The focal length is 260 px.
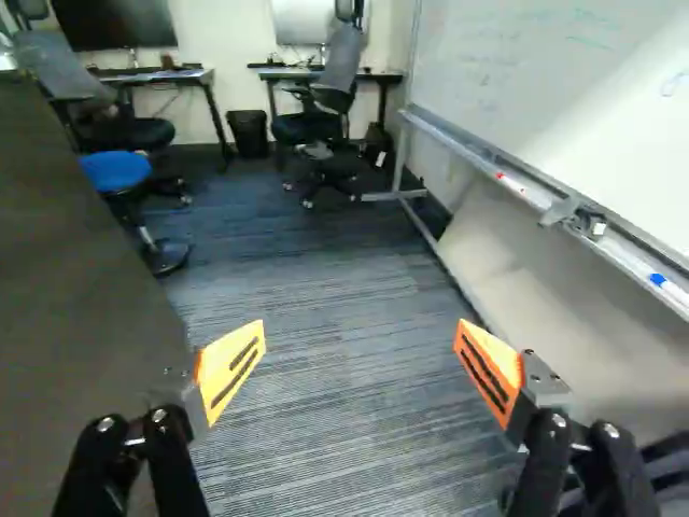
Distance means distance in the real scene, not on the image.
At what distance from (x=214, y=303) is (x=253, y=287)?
0.645 ft

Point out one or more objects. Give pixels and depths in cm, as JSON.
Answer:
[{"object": "door", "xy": [76, 279], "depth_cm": 55.4}, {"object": "bin", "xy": [248, 135], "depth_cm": 253.6}, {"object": "blue stool", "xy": [116, 170], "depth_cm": 106.9}, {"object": "whiteboard", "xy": [538, 97], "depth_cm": 73.6}]

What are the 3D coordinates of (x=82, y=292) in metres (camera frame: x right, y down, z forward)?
(-0.610, 0.052, 0.564)

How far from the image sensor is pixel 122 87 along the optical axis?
5.664 feet

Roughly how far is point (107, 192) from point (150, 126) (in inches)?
38.90

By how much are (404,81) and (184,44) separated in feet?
6.34

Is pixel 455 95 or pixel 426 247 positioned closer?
pixel 455 95

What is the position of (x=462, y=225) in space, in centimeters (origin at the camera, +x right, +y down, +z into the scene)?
(60.1, -24.1, 141.9)

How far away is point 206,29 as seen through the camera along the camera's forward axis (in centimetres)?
212.2

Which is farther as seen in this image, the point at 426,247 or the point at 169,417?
the point at 426,247

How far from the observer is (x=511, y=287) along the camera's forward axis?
1.10 metres

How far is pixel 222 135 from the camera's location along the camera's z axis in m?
2.57

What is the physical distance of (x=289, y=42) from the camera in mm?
2232

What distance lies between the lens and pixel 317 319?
4.031 ft

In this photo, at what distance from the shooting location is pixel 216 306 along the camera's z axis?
1262mm

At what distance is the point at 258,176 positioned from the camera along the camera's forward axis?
2.39 meters

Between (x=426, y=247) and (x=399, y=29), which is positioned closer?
(x=426, y=247)

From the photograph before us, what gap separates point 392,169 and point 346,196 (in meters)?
0.77
